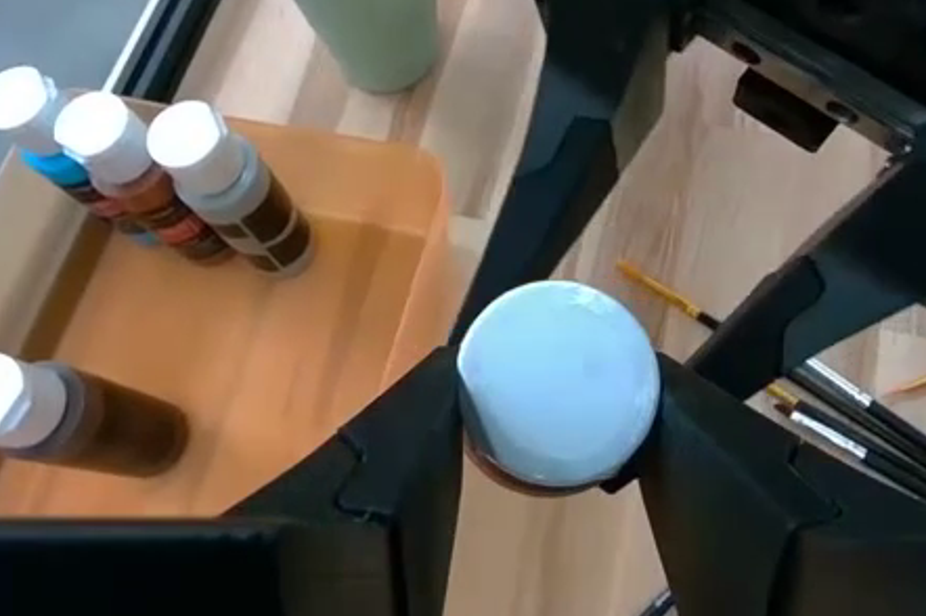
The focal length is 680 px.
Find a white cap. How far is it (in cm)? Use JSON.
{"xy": [558, 365], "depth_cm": 8.8}
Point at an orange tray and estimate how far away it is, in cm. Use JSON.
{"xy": [269, 353], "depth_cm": 30.7}
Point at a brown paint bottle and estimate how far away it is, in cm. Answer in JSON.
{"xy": [97, 126], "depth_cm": 23.7}
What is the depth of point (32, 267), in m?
0.301
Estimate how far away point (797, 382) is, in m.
0.281
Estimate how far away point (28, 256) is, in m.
0.300
